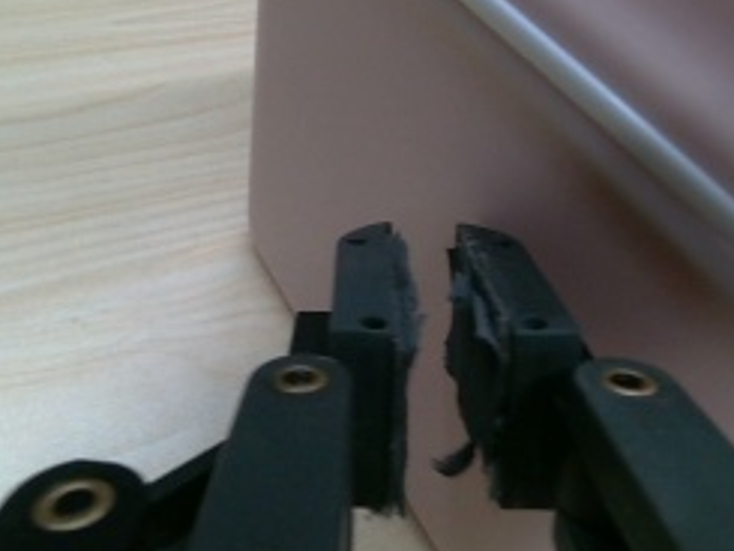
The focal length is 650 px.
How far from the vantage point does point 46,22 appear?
0.27 metres

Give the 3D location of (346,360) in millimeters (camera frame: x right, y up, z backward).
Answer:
(-3, -10, -78)

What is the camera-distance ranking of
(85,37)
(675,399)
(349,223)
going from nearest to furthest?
(675,399), (349,223), (85,37)

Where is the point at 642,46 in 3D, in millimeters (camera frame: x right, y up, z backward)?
(32, 26, -74)

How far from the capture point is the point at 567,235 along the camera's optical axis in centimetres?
8.8

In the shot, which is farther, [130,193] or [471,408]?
[130,193]

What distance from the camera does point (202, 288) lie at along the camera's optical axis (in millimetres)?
205

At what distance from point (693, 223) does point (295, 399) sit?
47 millimetres

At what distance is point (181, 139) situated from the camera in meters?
0.24

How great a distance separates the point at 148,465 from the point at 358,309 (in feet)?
0.37

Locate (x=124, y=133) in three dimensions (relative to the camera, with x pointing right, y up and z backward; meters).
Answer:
(-0.091, 0.053, -0.241)

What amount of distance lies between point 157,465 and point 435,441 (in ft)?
0.25

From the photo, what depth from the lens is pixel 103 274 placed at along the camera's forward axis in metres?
0.20

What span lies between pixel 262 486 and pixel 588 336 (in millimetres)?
53

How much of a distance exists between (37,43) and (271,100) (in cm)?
15.3

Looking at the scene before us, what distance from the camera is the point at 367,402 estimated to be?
0.255 feet

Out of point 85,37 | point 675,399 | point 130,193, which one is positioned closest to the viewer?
point 675,399

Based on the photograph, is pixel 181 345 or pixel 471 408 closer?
pixel 471 408

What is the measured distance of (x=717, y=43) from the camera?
70 mm

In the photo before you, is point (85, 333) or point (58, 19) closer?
point (85, 333)

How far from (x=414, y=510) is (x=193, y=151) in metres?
0.15

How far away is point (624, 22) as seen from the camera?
2.95 inches

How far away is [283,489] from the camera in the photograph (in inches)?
2.28
